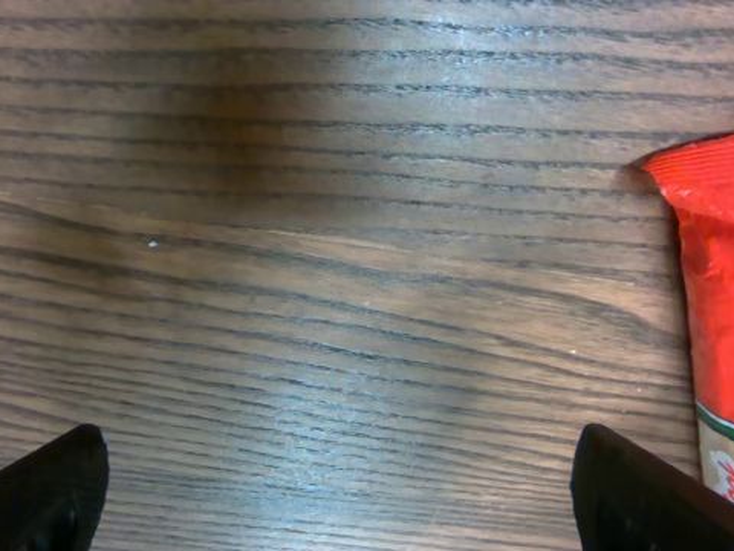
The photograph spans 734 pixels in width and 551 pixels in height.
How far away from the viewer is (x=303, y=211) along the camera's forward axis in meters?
0.115

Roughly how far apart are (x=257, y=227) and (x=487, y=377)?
0.233 ft

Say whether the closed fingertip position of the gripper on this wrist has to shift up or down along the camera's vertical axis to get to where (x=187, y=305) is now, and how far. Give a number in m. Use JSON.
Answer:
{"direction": "up", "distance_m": 0.027}

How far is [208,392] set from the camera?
0.417 feet

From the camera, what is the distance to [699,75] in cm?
11.4

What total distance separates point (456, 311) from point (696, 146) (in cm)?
6.5

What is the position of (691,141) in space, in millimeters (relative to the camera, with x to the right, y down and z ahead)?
(74, -31, 119)

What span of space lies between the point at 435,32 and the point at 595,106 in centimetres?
4.0

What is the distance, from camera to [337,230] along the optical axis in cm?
11.7

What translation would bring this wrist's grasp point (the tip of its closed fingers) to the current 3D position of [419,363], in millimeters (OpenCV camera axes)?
(21, -11, 35)

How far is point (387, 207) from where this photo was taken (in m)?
0.116

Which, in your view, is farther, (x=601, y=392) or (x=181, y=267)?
(x=601, y=392)

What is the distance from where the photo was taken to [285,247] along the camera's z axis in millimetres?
117

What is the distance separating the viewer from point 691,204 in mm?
117

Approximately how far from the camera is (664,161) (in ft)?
0.384

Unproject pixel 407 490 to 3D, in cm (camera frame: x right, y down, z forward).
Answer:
(1.1, 6.2, 14.3)

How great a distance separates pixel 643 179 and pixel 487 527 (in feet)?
0.348

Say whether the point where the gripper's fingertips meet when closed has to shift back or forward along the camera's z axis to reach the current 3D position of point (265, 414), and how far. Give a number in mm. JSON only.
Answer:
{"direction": "forward", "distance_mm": 36}

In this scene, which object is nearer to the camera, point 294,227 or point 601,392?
point 294,227

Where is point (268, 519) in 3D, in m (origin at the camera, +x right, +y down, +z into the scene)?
(-0.029, 0.071, 0.142)

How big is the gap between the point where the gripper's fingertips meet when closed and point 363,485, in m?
0.054

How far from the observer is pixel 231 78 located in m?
0.104

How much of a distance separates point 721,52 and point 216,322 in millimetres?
129

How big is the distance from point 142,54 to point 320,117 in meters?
0.039

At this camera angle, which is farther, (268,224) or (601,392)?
(601,392)
